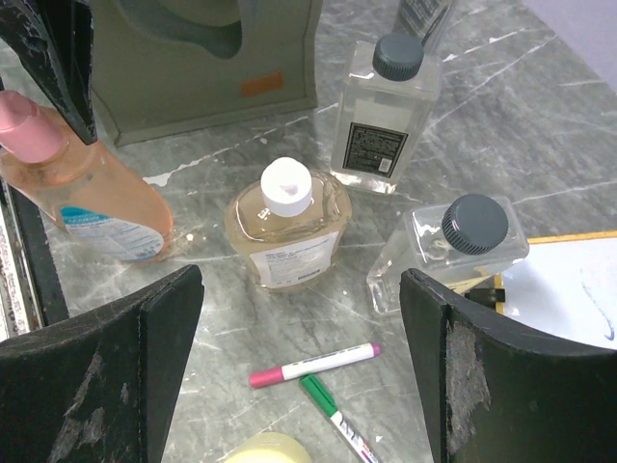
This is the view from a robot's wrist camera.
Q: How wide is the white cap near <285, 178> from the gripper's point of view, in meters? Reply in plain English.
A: The breadth of the white cap near <285, 178> is about 0.029 meters.
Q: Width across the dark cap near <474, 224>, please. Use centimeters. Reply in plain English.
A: The width across the dark cap near <474, 224> works out to 3.7 centimeters.
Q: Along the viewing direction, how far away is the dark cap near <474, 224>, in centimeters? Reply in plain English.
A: Measured from the camera, the dark cap near <474, 224> is 22.0 centimeters away.
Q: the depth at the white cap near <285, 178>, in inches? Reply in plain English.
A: The z-distance from the camera to the white cap near <285, 178> is 8.5 inches.
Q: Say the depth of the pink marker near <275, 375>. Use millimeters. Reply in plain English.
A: The estimated depth of the pink marker near <275, 375> from the camera is 341 millimeters.
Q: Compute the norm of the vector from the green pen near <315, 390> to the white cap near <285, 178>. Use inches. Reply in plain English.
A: In the real scene, the green pen near <315, 390> and the white cap near <285, 178> are separated by 8.4 inches, point to point.
